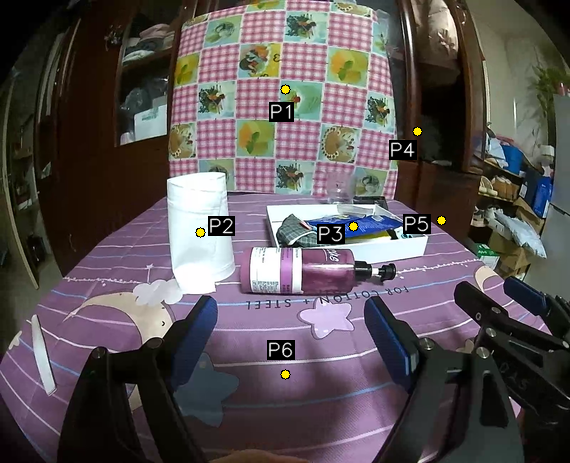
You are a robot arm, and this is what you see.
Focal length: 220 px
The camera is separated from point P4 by 0.599 m.
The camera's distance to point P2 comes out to 0.245 m.
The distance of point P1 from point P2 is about 0.490 m.
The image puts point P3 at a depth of 0.335 m.
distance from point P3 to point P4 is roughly 0.562 m
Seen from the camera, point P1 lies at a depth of 0.504 m.
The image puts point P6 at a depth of 0.165 m.
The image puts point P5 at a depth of 0.753 m.
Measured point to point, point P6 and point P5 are 0.891 m apart.
